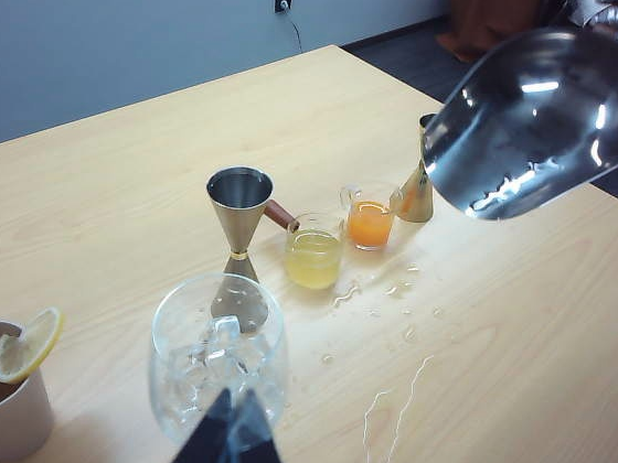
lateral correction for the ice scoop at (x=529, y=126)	Right
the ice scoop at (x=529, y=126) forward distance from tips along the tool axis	8.7 in
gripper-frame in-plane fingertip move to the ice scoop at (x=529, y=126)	Right by 6.0 in, then down by 0.9 in
